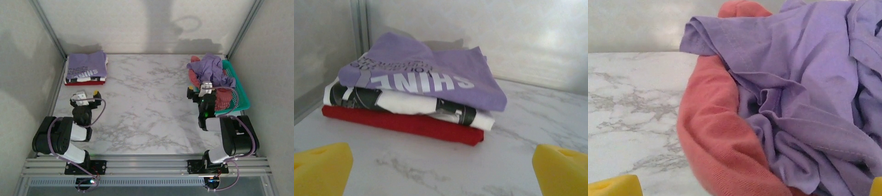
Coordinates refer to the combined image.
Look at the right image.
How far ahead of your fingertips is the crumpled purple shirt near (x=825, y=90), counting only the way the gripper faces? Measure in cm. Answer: That'd be 10.0 cm.
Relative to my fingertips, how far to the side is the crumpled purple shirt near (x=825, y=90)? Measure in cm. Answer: Just about 5.4 cm right.
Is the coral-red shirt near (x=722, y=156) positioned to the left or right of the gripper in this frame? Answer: I'm going with left.
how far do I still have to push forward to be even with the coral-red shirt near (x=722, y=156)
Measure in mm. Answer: Something like 22 mm.
